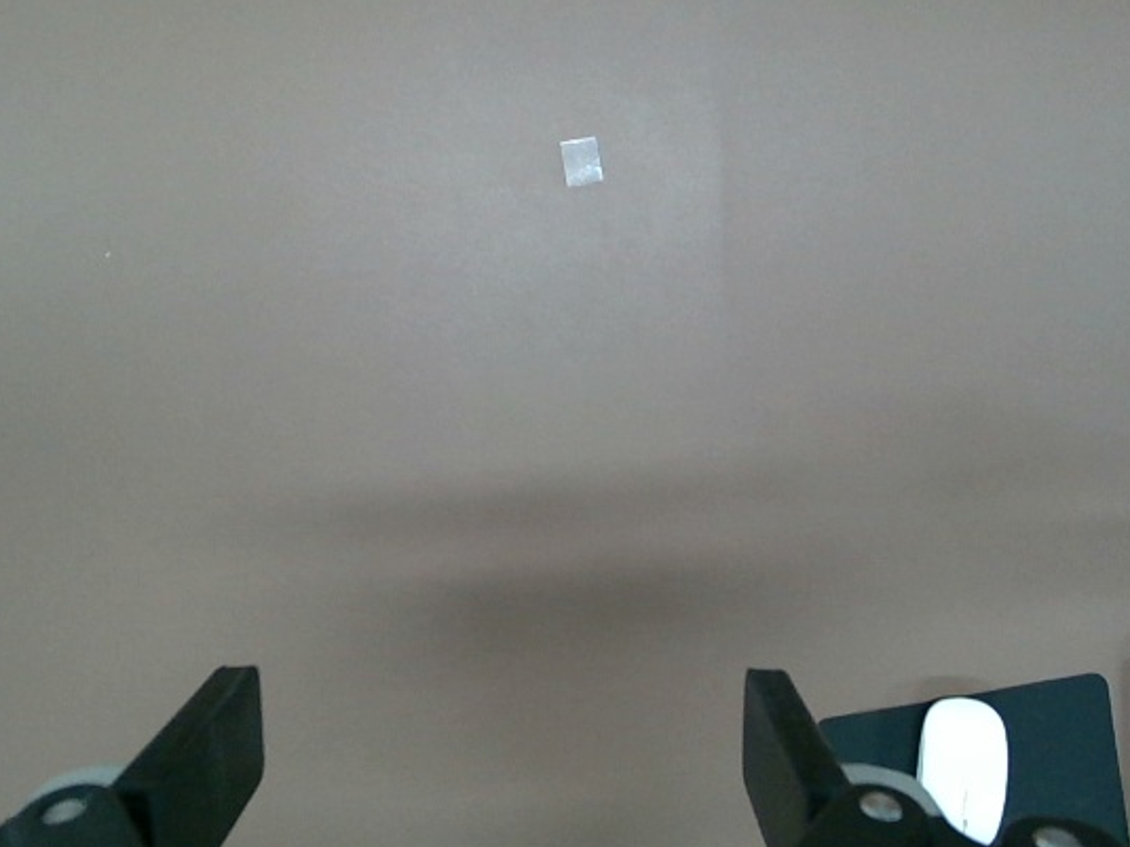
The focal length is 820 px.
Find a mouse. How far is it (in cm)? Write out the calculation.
Pixel: (964, 740)
Endpoints: (917, 767), (1006, 772)
Apparent span = sqrt((1006 - 917)^2 + (772 - 767)^2) = 89 px
Actual span: about 6.0 cm
Depth = focal length * actual span / apparent span = 820 * 6.0 / 89 = 55.3 cm
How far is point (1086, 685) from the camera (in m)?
0.561
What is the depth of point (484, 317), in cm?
55.0
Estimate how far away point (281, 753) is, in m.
0.580
